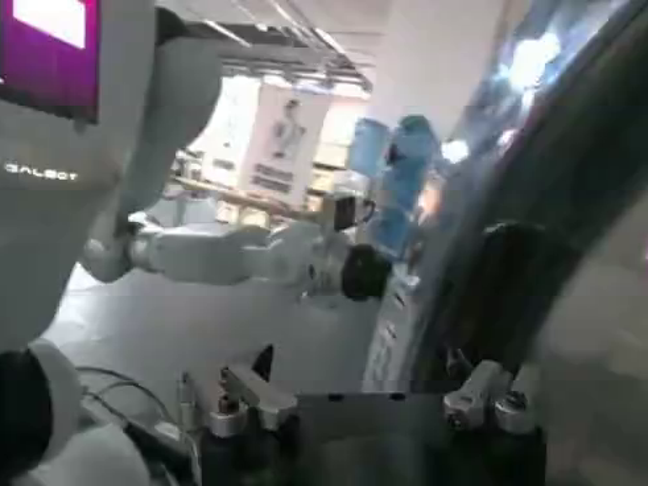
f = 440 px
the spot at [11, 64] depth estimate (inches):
12.2
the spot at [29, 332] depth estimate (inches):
16.9
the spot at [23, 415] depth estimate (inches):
17.6
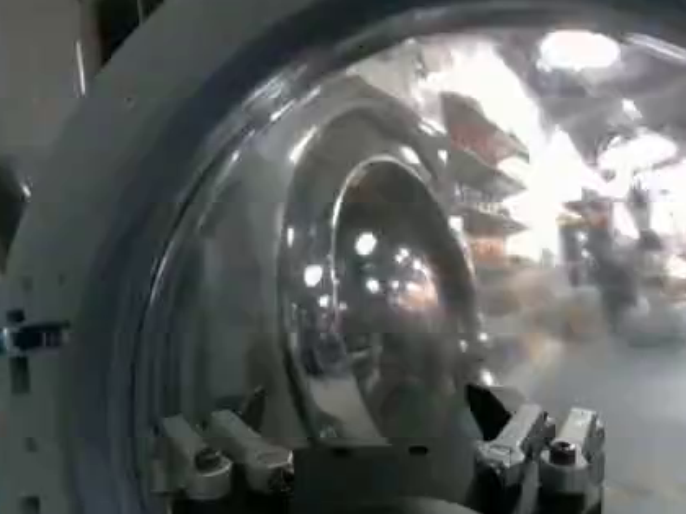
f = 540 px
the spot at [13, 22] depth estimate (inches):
14.7
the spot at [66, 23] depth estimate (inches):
16.4
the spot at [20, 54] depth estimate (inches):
14.6
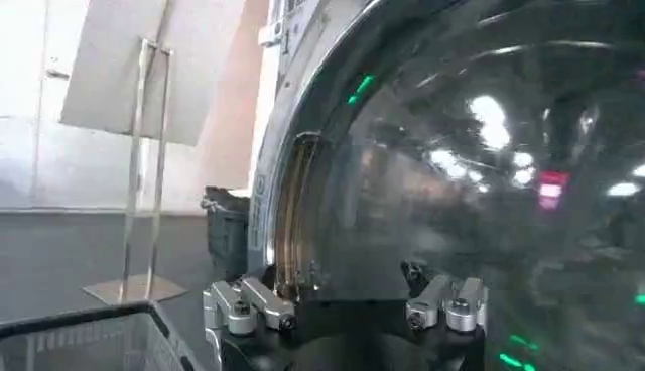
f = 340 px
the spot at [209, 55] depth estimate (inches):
62.6
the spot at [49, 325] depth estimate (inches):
28.2
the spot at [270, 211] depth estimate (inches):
15.3
